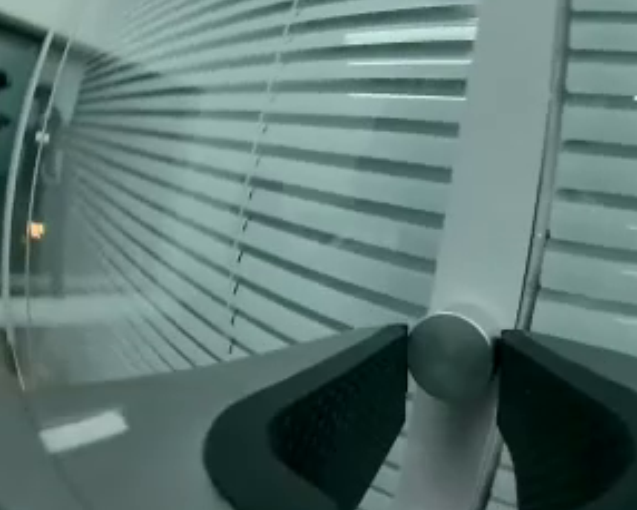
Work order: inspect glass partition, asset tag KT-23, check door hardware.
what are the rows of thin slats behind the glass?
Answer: Window blinds
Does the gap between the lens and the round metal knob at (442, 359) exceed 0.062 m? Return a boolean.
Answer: True
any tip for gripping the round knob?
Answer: Center it and close gently
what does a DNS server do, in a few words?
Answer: Translates domain names to IP addresses
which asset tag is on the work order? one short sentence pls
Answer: The asset tag is KT-23.
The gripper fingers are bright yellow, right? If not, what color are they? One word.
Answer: Black
